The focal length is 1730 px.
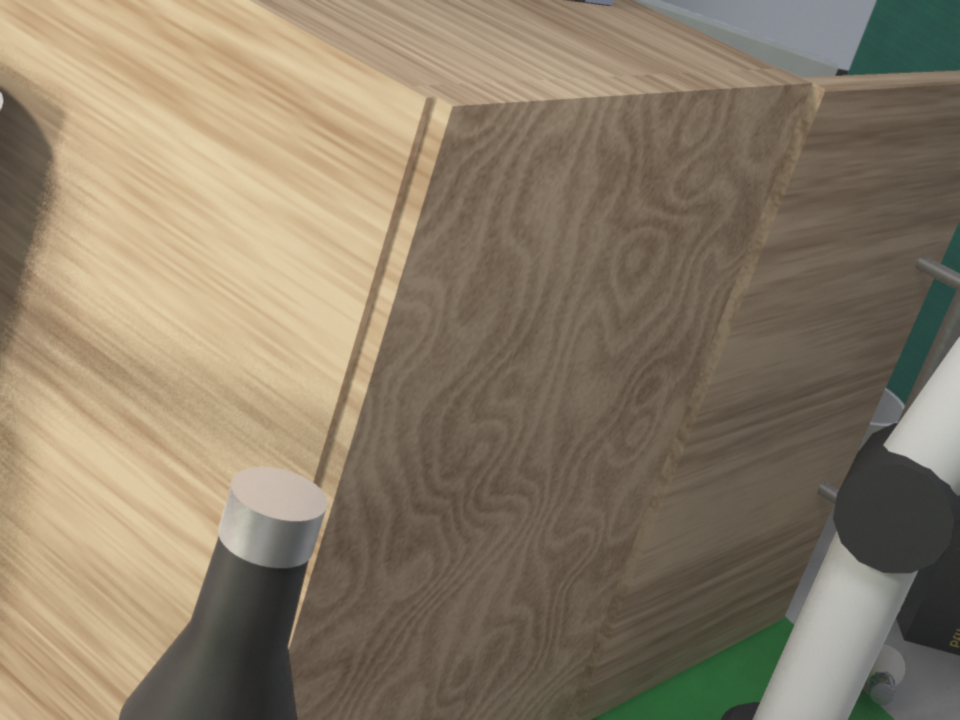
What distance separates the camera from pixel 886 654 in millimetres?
973

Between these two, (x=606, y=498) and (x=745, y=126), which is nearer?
(x=745, y=126)

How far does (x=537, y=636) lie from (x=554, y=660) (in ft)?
0.111

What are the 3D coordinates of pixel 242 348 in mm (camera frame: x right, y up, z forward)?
(-84, 4, 609)

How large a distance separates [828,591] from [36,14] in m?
0.430

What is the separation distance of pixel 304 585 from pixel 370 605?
4.7 cm

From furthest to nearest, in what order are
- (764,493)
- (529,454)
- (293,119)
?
(764,493), (529,454), (293,119)

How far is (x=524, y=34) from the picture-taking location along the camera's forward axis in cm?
65.2

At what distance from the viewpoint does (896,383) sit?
321.3cm

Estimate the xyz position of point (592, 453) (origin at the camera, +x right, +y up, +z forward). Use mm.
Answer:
(48, -40, 736)

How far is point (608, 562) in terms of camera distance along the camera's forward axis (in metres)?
0.806

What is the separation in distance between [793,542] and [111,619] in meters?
0.431

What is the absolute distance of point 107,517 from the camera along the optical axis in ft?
2.201

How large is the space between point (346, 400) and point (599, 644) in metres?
0.302

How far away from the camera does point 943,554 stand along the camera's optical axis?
3.346 ft

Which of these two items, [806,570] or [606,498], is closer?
[606,498]

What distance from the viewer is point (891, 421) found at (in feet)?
3.569

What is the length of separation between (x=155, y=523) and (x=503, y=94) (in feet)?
0.709

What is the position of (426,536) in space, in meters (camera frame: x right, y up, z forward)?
(-0.020, -0.068, 0.660)

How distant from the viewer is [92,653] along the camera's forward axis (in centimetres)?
69.0

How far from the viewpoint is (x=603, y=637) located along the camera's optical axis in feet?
2.751

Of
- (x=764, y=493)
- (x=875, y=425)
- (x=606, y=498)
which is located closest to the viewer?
(x=606, y=498)
